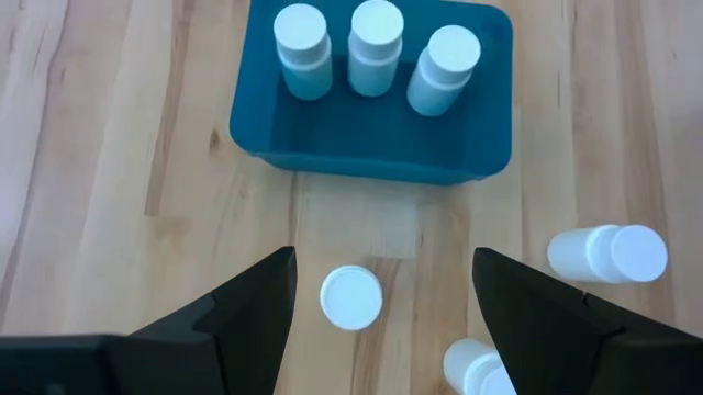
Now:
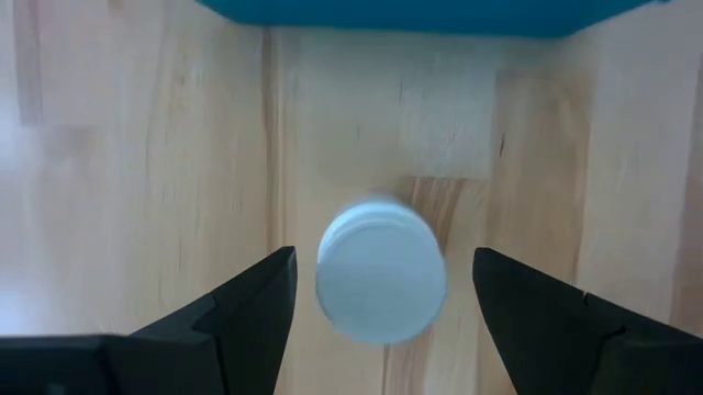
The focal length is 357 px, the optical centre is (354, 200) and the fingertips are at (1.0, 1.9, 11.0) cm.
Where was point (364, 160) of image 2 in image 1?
[344, 246]
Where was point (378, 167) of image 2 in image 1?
[352, 250]
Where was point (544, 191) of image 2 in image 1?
[446, 267]
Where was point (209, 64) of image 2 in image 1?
[260, 187]
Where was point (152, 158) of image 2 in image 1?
[220, 239]
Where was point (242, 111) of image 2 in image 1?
[276, 214]
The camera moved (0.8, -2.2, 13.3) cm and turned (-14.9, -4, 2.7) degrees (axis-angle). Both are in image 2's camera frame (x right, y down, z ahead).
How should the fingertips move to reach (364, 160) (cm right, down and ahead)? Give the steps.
Same point in image 1: (344, 246)
Lens distortion: small
Corrected for the turn = (344, 246) rotated by (14.9, 4, -2.7) degrees = (369, 152)
Parallax in y = 152 − 160 = -8 px, too small to triangulate
Depth ≈ 17.6 cm
Right of the camera = (x − centre x) × depth / focal length = (364 − 354) × 17.6 / 357 = 0.5 cm
Down from the camera = (y − centre y) × depth / focal length = (160 − 200) × 17.6 / 357 = -2.0 cm
Offset = (right, down, depth) − fingertips = (0.5, -2.0, 17.6) − (1.0, 1.9, 11.0) = (-0.5, -3.9, 6.6) cm
Between the fingers? no
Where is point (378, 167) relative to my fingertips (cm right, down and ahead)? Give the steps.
Same point in image 1: (352, 250)
Lens distortion: small
Corrected for the turn = (352, 250) rotated by (14.9, 4, -2.7) degrees = (377, 156)
Parallax in y = 156 − 167 = -11 px
Pixels from centre = 156 − 200 = -44 px
Depth = (focal length × move down − pixels from centre × move ahead) / parallax = (357 × (-2.2) − (-44) × 13.3) / (-11) = (-785.4 − (-585.2)) / (-11) = -200.2 / (-11) = 18.2 cm
Right of the camera = (x − centre x) × depth / focal length = (378 − 354) × 18.2 / 357 = 1.2 cm
Down from the camera = (y − centre y) × depth / focal length = (167 − 200) × 18.2 / 357 = -1.7 cm
Offset = (right, down, depth) − fingertips = (1.2, -1.7, 18.2) − (1.0, 1.9, 11.0) = (0.2, -3.6, 7.2) cm
Between the fingers? no
